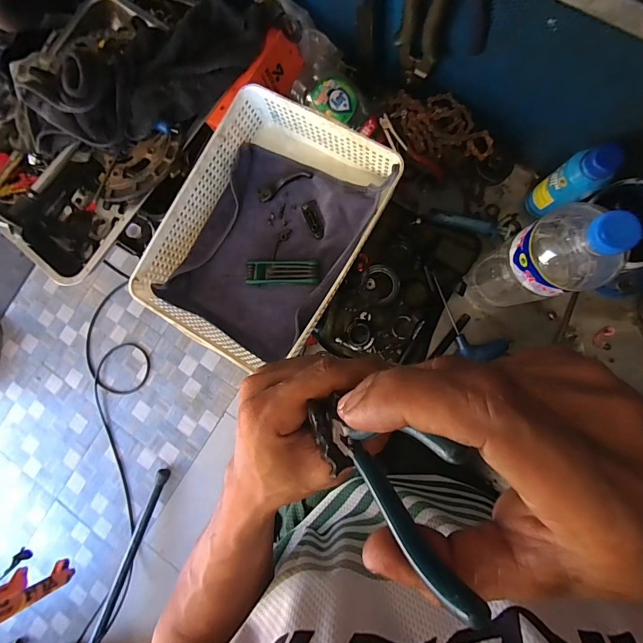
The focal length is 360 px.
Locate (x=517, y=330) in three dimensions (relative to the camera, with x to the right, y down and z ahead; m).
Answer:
(0.284, 0.010, 0.521)

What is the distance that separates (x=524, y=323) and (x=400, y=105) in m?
0.361

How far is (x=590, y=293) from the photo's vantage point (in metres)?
0.495

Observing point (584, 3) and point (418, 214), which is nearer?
point (584, 3)

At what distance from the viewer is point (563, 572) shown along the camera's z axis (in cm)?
12.3

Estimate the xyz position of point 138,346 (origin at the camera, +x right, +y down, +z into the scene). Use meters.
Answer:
(-0.760, 0.095, 1.503)

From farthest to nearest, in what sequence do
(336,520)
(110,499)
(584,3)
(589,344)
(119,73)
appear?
(110,499), (589,344), (119,73), (336,520), (584,3)

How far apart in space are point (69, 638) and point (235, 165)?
6.268 ft

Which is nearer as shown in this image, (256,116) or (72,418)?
(256,116)

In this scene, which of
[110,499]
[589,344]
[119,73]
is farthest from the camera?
[110,499]

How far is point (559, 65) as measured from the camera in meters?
0.355

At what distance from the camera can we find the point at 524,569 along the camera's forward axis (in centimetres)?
12.9

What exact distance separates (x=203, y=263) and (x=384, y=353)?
303 mm

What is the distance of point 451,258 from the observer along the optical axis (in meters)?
0.512

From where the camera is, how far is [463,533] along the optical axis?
146 millimetres

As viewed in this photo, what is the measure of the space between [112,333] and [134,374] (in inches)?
8.14

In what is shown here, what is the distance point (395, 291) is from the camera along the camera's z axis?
0.526m

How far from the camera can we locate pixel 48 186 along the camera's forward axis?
484mm

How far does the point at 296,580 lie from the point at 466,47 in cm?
55.1

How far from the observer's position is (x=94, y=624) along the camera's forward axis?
4.638 feet

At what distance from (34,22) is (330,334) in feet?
2.324

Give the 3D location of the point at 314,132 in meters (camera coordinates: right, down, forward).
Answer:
(-0.010, -0.266, 0.486)

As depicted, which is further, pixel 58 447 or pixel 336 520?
pixel 58 447
